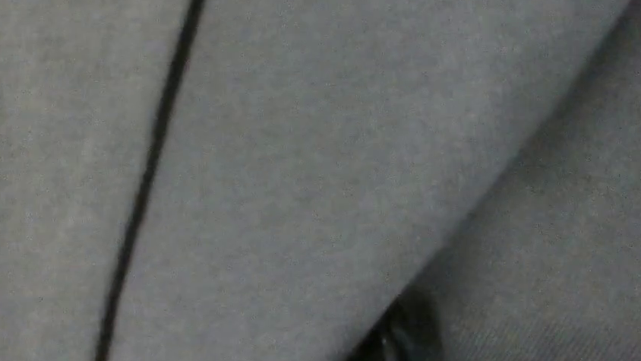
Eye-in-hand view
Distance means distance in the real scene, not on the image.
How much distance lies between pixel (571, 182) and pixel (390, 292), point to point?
Roughly 2.9 cm
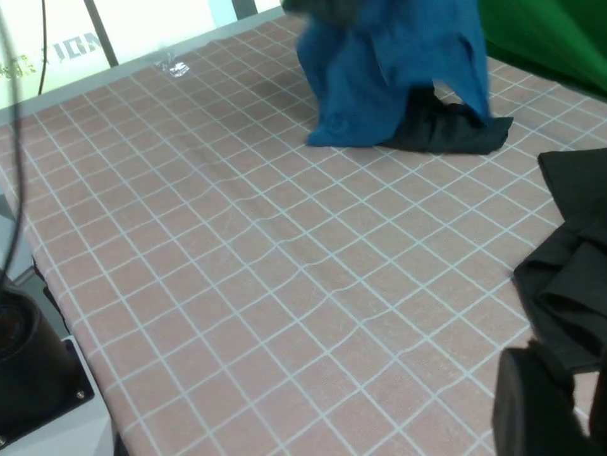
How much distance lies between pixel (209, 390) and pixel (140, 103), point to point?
Roughly 48.4 cm
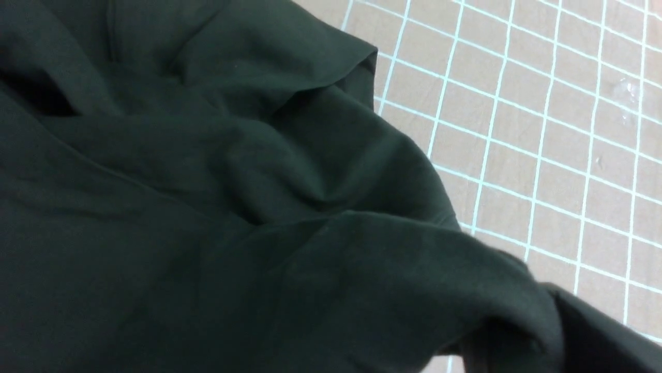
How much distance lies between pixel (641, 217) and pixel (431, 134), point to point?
Roughly 21.3 cm
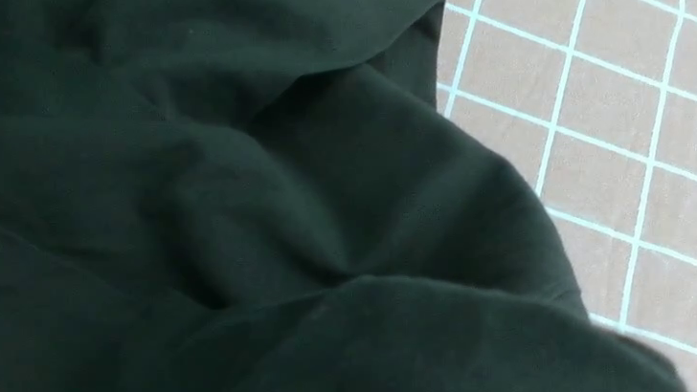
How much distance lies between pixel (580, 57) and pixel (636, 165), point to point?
Roughly 5.8 cm
